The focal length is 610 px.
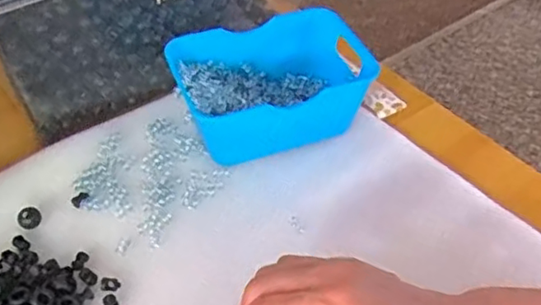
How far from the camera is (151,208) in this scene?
45.3cm

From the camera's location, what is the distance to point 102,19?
531 mm

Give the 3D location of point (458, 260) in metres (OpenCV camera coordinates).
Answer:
(0.131, 0.075, 0.426)

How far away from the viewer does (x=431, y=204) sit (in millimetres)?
456

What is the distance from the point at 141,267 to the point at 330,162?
0.169 m

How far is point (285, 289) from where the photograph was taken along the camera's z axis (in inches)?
11.72

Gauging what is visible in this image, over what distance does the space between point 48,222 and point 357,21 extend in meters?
1.227

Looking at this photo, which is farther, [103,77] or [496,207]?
[103,77]

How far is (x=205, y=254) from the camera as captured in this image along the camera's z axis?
0.429 metres

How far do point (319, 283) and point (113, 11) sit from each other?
34.6 centimetres

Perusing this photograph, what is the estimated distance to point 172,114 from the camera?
20.38 inches

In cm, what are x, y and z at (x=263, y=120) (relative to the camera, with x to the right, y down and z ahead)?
(-0.5, -2.4, 45.2)

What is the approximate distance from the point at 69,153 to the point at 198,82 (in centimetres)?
11.8

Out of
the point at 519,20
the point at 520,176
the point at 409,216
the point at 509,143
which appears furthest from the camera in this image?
the point at 519,20

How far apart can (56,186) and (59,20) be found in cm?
15.9

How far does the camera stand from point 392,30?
5.050 feet

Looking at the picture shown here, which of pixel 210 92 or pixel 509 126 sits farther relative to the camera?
pixel 509 126

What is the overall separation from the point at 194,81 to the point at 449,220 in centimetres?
22.3

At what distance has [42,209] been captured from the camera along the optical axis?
0.448 meters

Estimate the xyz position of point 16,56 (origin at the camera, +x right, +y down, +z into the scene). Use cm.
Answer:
(-21.9, -8.3, 52.8)

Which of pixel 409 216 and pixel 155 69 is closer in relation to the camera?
pixel 409 216

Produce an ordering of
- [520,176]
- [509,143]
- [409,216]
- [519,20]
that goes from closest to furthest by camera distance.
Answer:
[409,216] < [520,176] < [509,143] < [519,20]

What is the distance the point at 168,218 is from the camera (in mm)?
446
